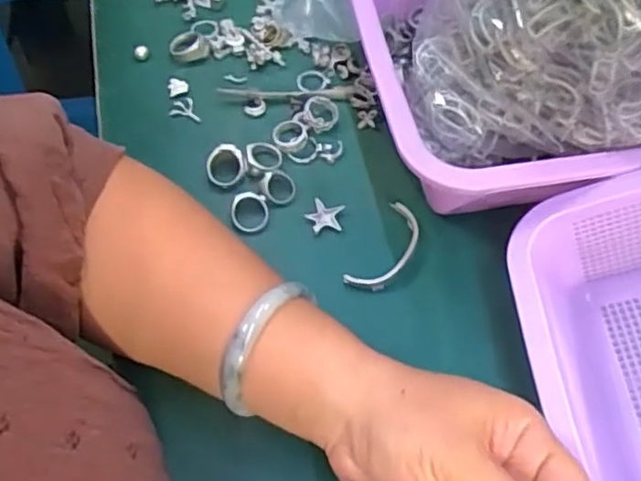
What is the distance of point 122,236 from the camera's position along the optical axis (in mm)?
302

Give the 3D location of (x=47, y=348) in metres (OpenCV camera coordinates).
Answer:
(-0.106, 0.042, 0.244)

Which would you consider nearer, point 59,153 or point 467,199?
point 59,153

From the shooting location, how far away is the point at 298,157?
0.417 metres

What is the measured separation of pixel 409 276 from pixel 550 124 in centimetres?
11.8

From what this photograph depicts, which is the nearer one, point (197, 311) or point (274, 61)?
point (197, 311)

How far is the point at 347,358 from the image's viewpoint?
26.7 centimetres

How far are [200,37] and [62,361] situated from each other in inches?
10.99

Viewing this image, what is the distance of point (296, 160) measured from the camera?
0.416 m

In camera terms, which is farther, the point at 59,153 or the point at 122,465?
the point at 59,153

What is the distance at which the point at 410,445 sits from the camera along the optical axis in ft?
0.778

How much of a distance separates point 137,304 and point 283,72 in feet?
0.731

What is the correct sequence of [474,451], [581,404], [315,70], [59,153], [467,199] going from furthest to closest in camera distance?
[315,70] → [467,199] → [581,404] → [59,153] → [474,451]

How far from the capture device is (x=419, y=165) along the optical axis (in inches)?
12.81

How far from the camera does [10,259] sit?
0.846 ft

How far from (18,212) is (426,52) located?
0.237 m

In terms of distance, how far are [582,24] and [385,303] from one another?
0.597ft

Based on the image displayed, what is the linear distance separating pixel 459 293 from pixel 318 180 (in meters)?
0.115

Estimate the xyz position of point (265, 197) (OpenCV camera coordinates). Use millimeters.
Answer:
(-34, -27, 395)

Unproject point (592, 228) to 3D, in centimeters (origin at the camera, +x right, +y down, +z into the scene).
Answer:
(14.7, -0.7, 34.1)

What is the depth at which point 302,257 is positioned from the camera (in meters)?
0.382

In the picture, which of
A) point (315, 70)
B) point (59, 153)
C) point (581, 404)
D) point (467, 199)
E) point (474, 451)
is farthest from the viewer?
point (315, 70)

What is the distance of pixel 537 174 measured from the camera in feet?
1.048
